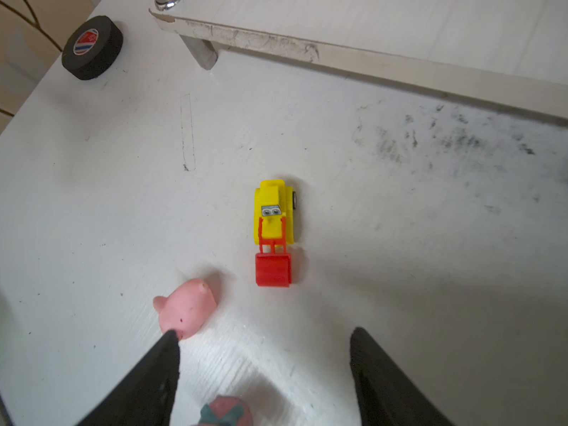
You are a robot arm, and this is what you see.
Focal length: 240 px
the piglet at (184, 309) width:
42 mm
